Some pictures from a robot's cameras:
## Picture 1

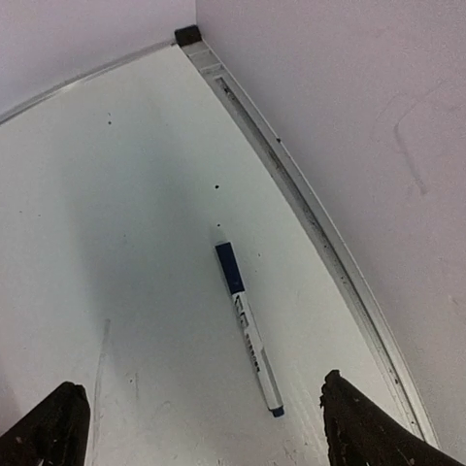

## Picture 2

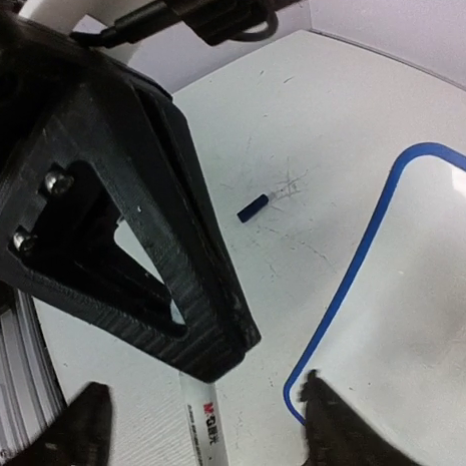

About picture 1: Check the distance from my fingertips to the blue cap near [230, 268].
6.6 inches.

